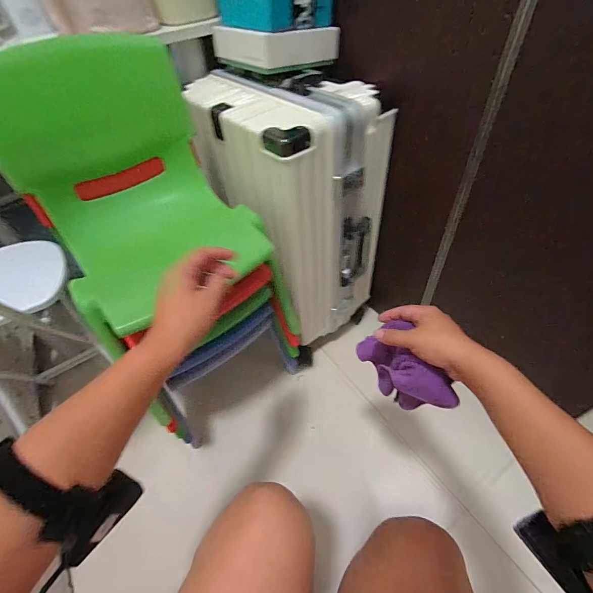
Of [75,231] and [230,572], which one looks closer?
[230,572]

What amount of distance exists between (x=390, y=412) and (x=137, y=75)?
3.009 feet

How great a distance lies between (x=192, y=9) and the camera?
0.643 meters

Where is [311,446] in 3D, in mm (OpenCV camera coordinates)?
(41, 400, 863)

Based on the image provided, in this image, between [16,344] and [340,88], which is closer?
[340,88]

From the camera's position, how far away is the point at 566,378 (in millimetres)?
606

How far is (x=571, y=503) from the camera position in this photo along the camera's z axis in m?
0.246

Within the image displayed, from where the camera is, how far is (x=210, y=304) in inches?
13.08

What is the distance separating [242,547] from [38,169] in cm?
58.7

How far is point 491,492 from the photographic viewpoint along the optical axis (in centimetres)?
70.4

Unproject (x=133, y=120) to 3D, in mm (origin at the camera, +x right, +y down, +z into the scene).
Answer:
(-283, -306, 560)

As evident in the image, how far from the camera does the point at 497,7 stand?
0.432 meters

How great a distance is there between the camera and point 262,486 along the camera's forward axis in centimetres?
38.1

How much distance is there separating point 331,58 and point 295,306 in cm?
51.3

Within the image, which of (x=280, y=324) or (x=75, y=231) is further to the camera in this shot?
(x=280, y=324)

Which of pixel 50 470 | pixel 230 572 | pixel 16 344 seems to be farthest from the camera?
pixel 16 344

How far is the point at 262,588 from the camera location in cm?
31.9

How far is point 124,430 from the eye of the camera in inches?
10.83

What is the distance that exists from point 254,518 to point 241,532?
0.018 m

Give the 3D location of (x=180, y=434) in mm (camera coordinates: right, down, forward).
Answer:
(-266, 316, 741)

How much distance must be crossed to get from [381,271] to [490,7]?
0.571 m

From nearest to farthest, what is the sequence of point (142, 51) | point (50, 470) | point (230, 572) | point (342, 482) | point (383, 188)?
point (50, 470), point (230, 572), point (142, 51), point (383, 188), point (342, 482)

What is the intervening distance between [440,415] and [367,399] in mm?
187
